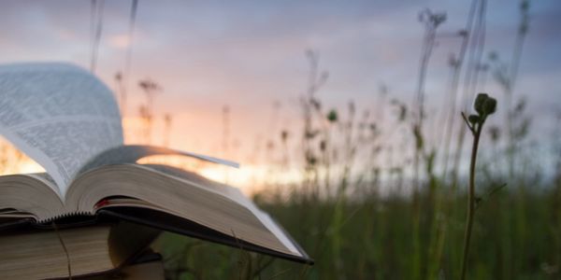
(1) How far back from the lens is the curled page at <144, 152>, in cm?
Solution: 58.9 centimetres
